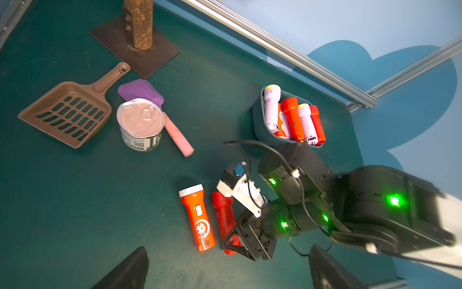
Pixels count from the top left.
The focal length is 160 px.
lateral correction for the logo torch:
left
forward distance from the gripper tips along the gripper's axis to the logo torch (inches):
6
